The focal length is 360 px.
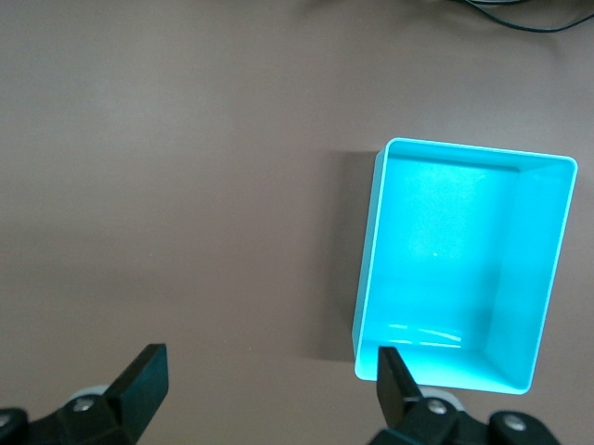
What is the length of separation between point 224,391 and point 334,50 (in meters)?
0.565

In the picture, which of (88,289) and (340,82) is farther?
(88,289)

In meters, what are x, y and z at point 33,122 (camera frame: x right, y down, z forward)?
(-0.400, -0.153, 0.536)

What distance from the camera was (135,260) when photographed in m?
0.564

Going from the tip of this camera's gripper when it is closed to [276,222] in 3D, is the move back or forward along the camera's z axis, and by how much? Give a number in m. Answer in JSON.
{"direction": "forward", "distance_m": 0.391}

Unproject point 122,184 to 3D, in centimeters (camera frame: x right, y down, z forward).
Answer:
(-27.2, -6.0, 54.8)

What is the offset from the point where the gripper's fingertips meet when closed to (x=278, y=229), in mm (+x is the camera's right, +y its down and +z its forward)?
(-21, -51, 392)

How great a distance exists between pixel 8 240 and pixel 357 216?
0.549 m

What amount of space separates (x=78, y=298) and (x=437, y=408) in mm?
619

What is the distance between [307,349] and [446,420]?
508mm

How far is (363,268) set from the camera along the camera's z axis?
52.4 cm

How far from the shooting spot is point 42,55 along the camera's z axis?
522 mm

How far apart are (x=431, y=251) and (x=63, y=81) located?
0.610 meters

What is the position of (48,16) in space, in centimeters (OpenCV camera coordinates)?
(-36.2, -30.1, 51.5)

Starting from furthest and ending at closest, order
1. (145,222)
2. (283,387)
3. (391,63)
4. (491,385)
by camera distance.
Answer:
(283,387), (145,222), (391,63), (491,385)

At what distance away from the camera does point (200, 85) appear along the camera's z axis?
52.7cm

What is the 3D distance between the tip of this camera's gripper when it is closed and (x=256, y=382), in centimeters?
47.7

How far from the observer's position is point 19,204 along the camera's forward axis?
0.553 metres

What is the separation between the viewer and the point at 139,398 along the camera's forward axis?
12.3 centimetres

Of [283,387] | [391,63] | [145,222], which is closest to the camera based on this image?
[391,63]

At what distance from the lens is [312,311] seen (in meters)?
0.573

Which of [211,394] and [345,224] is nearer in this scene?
[345,224]

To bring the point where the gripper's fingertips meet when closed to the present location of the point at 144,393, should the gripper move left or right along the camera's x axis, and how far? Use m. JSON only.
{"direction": "left", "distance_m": 0.045}

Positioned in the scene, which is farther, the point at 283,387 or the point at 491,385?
the point at 283,387

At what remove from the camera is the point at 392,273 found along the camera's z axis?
1.842 feet

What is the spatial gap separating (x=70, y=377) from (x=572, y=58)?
928 mm

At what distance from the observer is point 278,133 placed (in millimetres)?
536
